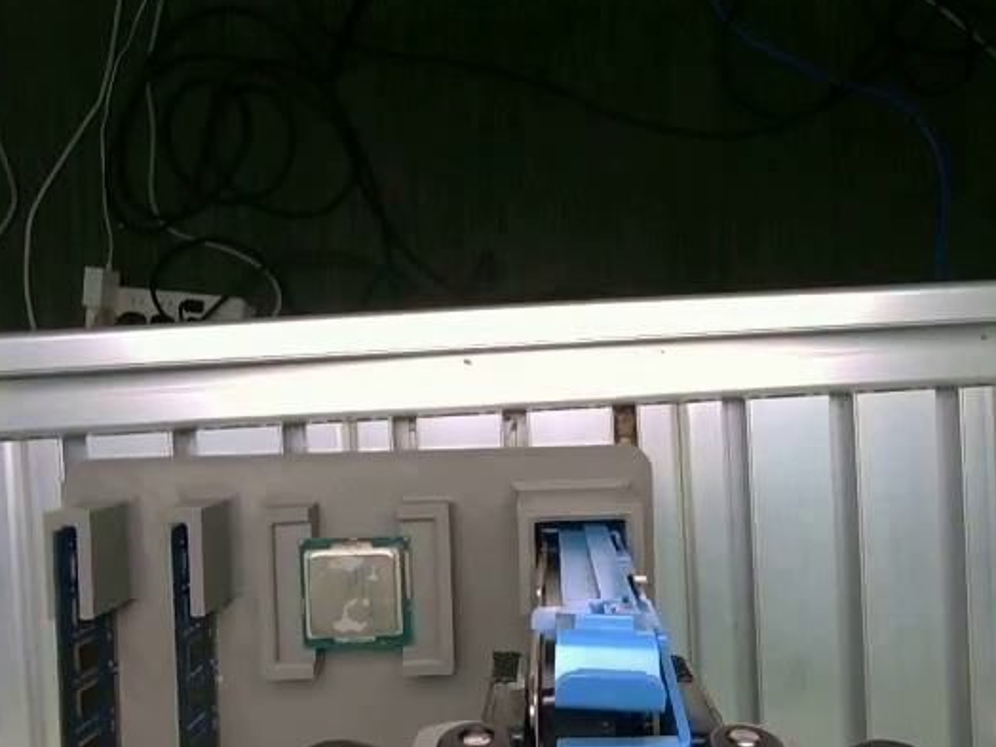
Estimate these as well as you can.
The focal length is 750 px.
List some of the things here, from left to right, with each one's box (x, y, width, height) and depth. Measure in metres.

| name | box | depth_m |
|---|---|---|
| white power strip | [82, 268, 173, 59] | 1.075 |
| white power adapter | [82, 266, 38, 61] | 1.070 |
| CPU chip | [300, 538, 111, 112] | 0.254 |

